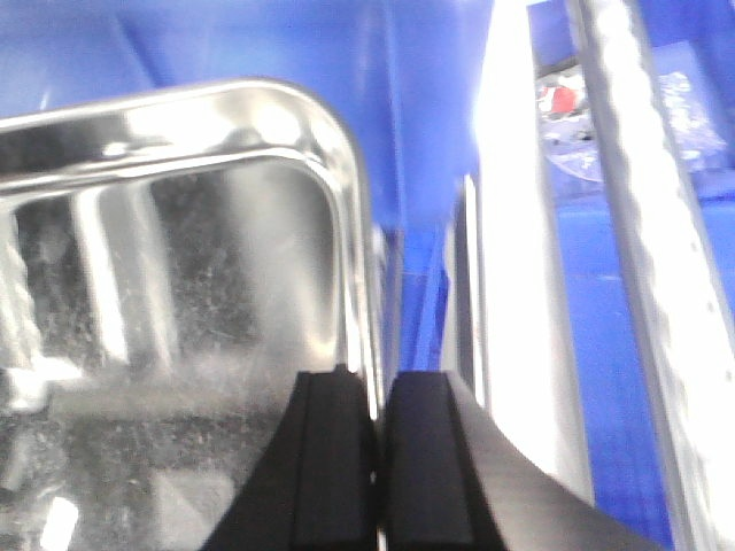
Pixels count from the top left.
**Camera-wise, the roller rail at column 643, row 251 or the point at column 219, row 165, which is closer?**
the point at column 219, row 165

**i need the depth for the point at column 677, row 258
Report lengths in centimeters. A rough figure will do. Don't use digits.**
twenty-nine centimetres

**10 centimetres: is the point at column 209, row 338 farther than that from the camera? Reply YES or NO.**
YES

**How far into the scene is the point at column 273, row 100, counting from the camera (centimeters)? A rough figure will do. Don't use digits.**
nineteen centimetres

